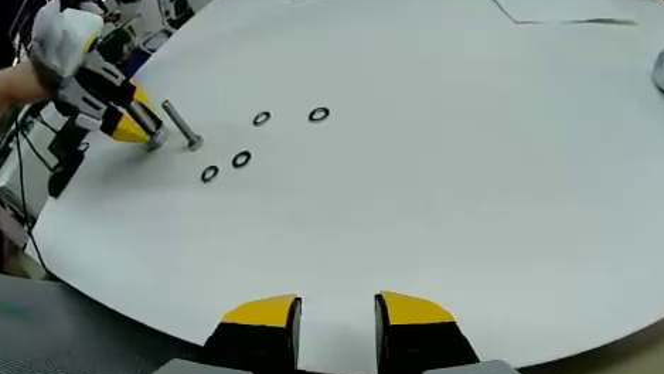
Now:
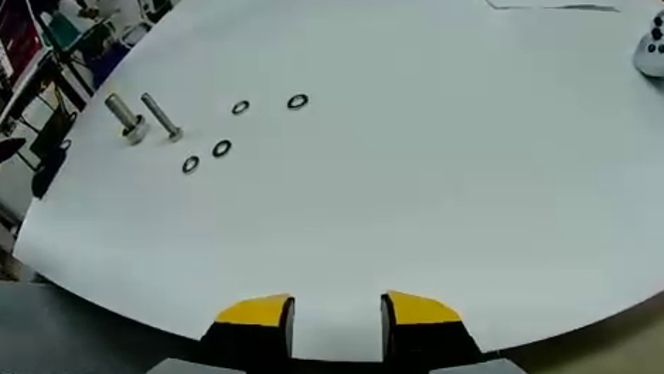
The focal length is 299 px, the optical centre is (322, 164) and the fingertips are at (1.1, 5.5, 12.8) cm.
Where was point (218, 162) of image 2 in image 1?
[237, 172]
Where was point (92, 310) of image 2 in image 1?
[103, 313]
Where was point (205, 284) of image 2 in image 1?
[219, 291]
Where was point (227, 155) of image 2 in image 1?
[246, 165]
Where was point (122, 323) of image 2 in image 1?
[133, 327]
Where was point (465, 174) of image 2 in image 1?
[481, 190]
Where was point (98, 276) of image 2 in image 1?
[110, 280]
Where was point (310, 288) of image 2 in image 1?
[321, 296]
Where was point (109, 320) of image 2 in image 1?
[120, 323]
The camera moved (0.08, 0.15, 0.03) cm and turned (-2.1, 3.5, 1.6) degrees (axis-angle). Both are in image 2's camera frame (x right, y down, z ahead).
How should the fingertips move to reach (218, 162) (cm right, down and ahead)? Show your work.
Match in image 1: (237, 172)
Lens distortion: small
With the camera's turn undone = (237, 172) rotated by (2.1, -3.5, -1.6) degrees = (217, 164)
Shift in y = 164 - 162 = 2 px, too small to triangulate
Depth ~ 24.5 cm
Right of the camera ~ -9.0 cm
Down from the camera ~ -0.2 cm
Offset = (right, down, depth) - fingertips = (-9.0, -0.2, 24.5) - (1.1, 5.5, 12.8) = (-10.1, -5.7, 11.7) cm
Would closing now pinch that exact spot? no
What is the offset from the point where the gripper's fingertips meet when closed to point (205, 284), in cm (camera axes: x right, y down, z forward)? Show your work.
Match in image 1: (219, 291)
Lens distortion: too large to triangulate
Depth ~ 17.4 cm
Right of the camera ~ -7.7 cm
Down from the camera ~ 7.8 cm
Offset = (right, down, depth) - fingertips = (-7.7, 7.8, 17.4) - (1.1, 5.5, 12.8) = (-8.8, 2.3, 4.6) cm
Would closing now pinch that exact spot? no
